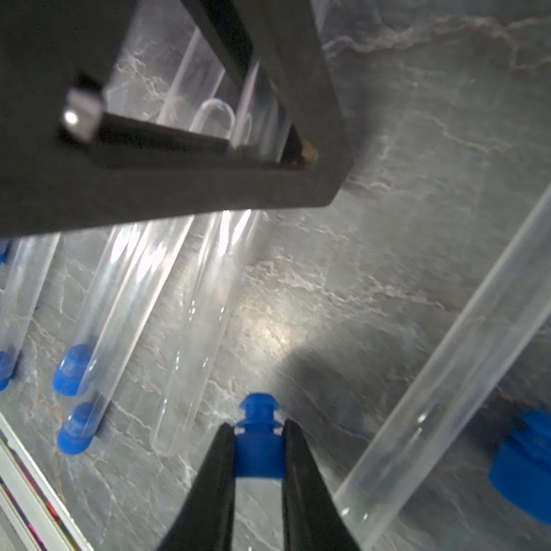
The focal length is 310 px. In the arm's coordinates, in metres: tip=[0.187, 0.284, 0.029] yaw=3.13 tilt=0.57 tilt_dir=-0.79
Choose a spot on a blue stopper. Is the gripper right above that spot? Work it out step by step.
Blue stopper: at (257, 452)
Where the gripper would land: (278, 413)
Offset right in the image: about 0.005 m, after correcting for the viewing angle (in raw pixels, the point is left of the landing spot)
Offset up in the image: about 0.005 m, after correcting for the viewing angle (in raw pixels, the point is below the landing spot)
Image right, in the arm's axes = (cos(yaw), sin(yaw)) = (cos(3.13), sin(3.13)) = (-1.000, 0.012)
Image up, in the arm's axes = (-sin(yaw), cos(yaw)) = (-0.012, -1.000)
Move = offset right * image right + offset up * image up = 0.005 * (-1.000, 0.012) + 0.005 * (-0.012, -1.000) = (-0.005, -0.005) m
Target = tip + move = (0.187, 0.284) + (-0.005, -0.005) = (0.182, 0.279) m
Distance to move = sqrt((-0.005)^2 + (-0.005)^2) = 0.007 m
Lined up (within 0.02 m)? 0.007 < 0.02, so yes
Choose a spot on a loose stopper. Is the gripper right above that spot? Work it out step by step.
Loose stopper: at (537, 467)
Where the gripper would land: (278, 413)
Offset right in the image: about 0.069 m
Offset up in the image: about 0.009 m, after correcting for the viewing angle (in raw pixels, the point is below the landing spot)
Image right, in the arm's axes = (cos(yaw), sin(yaw)) = (cos(3.13), sin(3.13)) = (-1.000, 0.012)
Image up, in the arm's axes = (-sin(yaw), cos(yaw)) = (-0.012, -1.000)
Move = offset right * image right + offset up * image up = 0.069 * (-1.000, 0.012) + 0.009 * (-0.012, -1.000) = (-0.069, -0.008) m
Target = tip + move = (0.187, 0.284) + (-0.069, -0.008) = (0.118, 0.276) m
Distance to move = sqrt((-0.069)^2 + (-0.008)^2) = 0.069 m
Lined up (within 0.02 m)? 0.069 >= 0.02, so no
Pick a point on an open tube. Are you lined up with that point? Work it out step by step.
Open tube: at (518, 286)
Where the gripper would land: (278, 413)
Offset right in the image: about 0.065 m
Offset up in the image: about 0.048 m
Image right, in the arm's axes = (cos(yaw), sin(yaw)) = (cos(3.13), sin(3.13)) = (-1.000, 0.012)
Image up, in the arm's axes = (-sin(yaw), cos(yaw)) = (-0.012, -1.000)
Move = offset right * image right + offset up * image up = 0.065 * (-1.000, 0.012) + 0.048 * (-0.012, -1.000) = (-0.066, -0.047) m
Target = tip + move = (0.187, 0.284) + (-0.066, -0.047) = (0.121, 0.237) m
Distance to move = sqrt((-0.066)^2 + (-0.047)^2) = 0.081 m
Lined up (within 0.02 m)? 0.081 >= 0.02, so no
